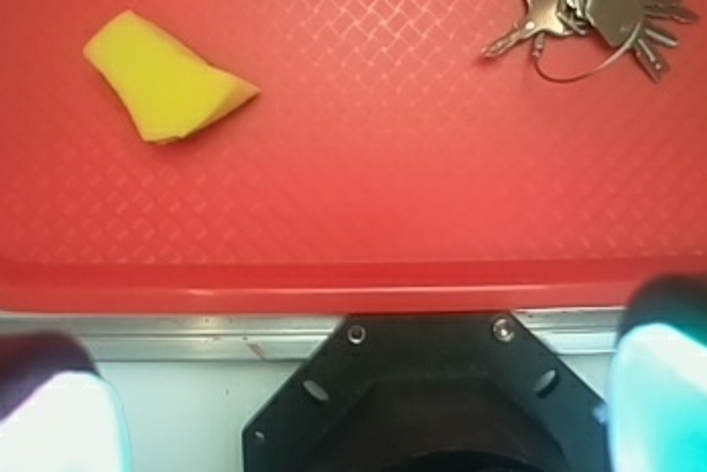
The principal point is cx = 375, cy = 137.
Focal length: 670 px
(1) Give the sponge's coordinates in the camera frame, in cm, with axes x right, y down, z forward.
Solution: (-8.1, -2.4, 26.2)
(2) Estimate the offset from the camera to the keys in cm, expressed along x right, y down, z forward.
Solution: (9.2, -5.0, 28.3)
